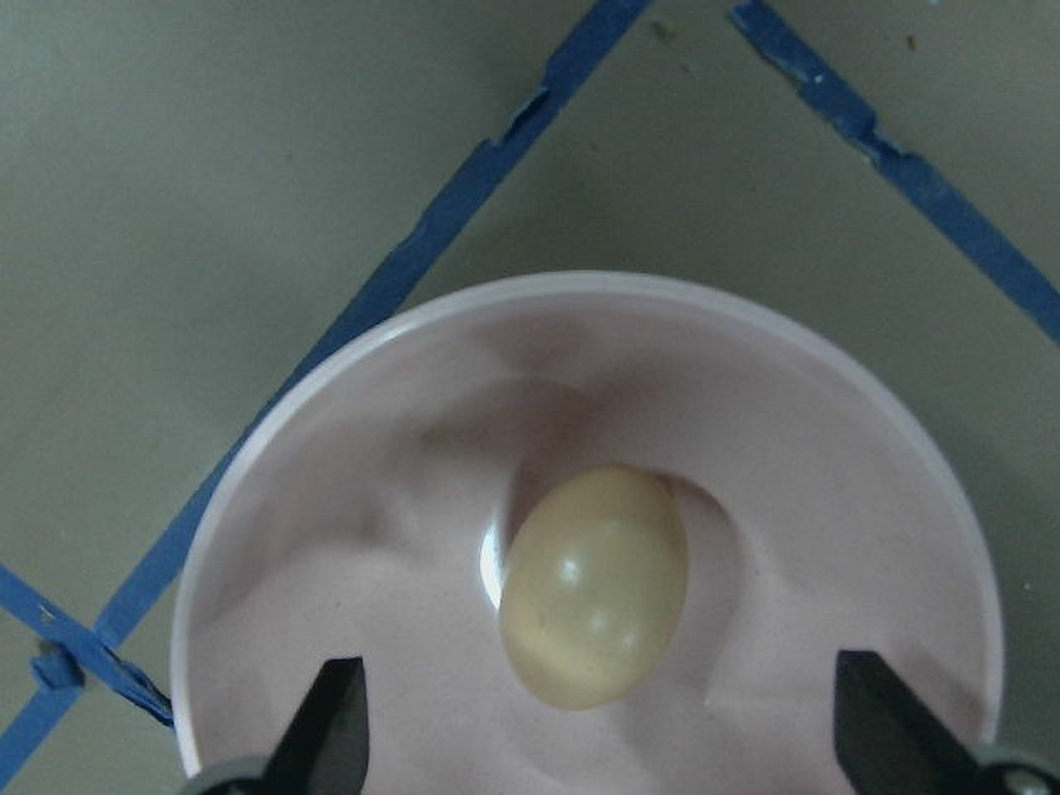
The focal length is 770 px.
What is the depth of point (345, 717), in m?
0.13
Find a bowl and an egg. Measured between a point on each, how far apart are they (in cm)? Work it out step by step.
Bowl: pixel (361, 517), depth ≈ 17.5 cm
Egg: pixel (593, 588), depth ≈ 16.0 cm
Gap across the image ≈ 5.3 cm
Depth gap = 17.5 − 16.0 = 1.5 cm
Straight-line distance = √(gap across the image² + depth gap²) = √(5.3² + 1.5²) = 5.5 cm
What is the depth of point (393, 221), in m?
0.19
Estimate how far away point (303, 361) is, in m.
0.20
